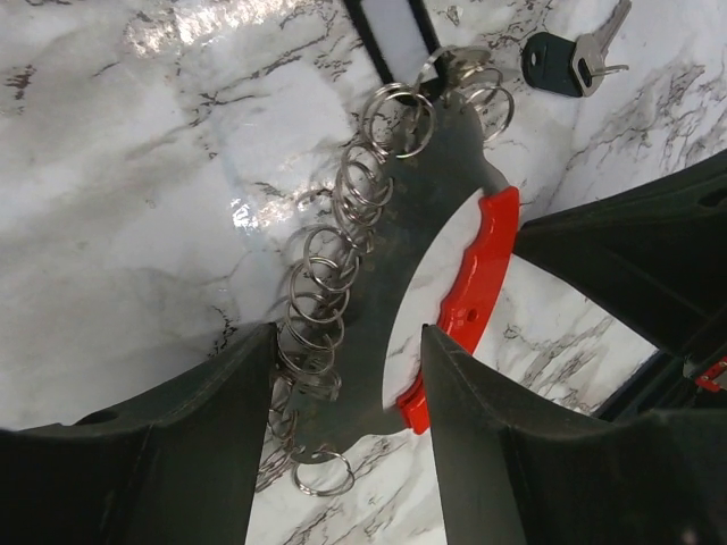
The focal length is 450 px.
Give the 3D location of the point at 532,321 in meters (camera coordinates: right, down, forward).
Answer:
(0.090, 0.024, 0.242)

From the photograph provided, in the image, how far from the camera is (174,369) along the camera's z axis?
0.451ft

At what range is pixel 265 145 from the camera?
13.3 cm

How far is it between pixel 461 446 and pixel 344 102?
10.9 centimetres

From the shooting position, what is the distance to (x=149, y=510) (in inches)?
2.52

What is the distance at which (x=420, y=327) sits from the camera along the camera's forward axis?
193mm

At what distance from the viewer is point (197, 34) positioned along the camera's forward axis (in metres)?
0.114

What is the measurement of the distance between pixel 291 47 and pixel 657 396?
0.405 meters

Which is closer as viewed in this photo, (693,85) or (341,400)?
(341,400)

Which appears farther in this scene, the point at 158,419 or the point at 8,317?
the point at 8,317

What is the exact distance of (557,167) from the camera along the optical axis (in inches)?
8.42

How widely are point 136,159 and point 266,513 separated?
0.140m

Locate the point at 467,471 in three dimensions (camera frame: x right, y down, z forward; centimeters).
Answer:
(1.9, 3.6, 8.2)

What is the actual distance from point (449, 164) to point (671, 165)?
0.647ft

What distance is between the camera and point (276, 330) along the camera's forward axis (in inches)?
5.89

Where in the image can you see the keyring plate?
(426, 182)

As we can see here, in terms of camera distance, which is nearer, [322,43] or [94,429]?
[94,429]

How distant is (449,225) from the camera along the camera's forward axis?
0.597 ft
